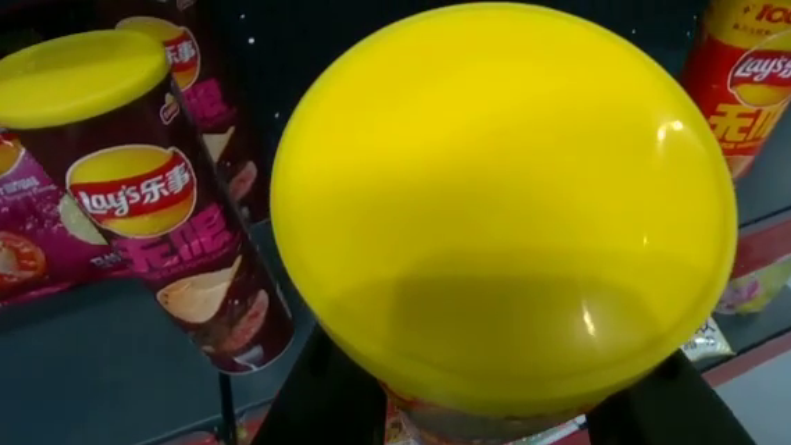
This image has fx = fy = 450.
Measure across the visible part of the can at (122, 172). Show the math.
True size ~ 19.1 cm
Edges: (58, 38), (213, 362)
Size in the image = sqrt((213 - 58)**2 + (362 - 38)**2) = 359 px
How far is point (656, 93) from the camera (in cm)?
7.3
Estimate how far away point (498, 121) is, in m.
0.071
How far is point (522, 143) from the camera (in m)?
0.070
